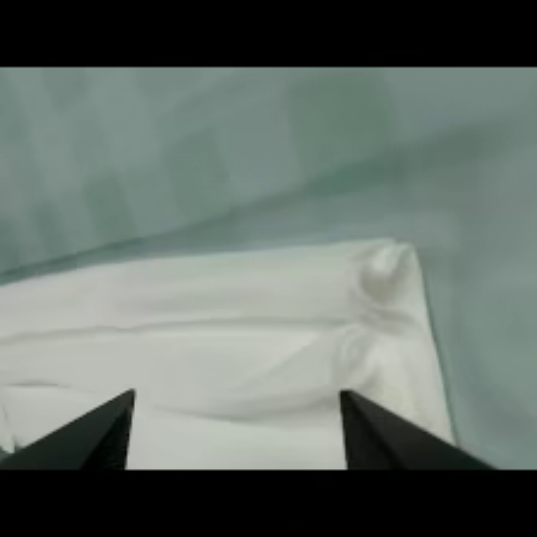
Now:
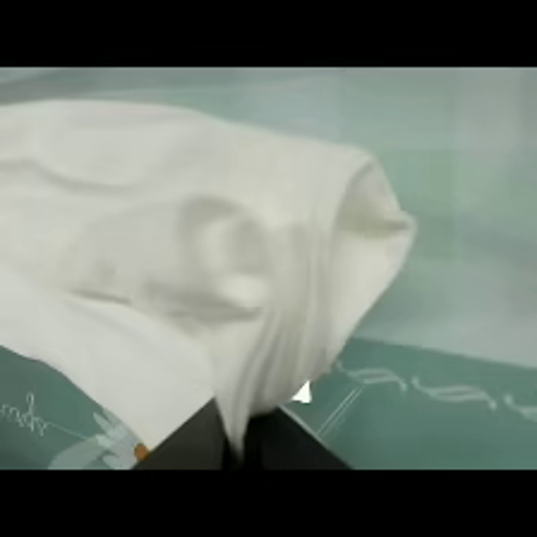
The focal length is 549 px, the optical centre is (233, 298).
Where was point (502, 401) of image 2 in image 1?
out of view
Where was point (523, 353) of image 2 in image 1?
out of view
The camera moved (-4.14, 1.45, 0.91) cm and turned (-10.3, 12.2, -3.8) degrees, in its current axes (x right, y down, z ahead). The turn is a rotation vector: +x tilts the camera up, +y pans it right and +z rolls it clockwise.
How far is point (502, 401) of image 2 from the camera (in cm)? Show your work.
In image 1: out of view, so can't triangulate
Depth by eye ≈ 21.9 cm
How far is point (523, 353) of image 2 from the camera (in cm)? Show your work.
In image 1: out of view, so can't triangulate
Depth by eye ≈ 20.6 cm
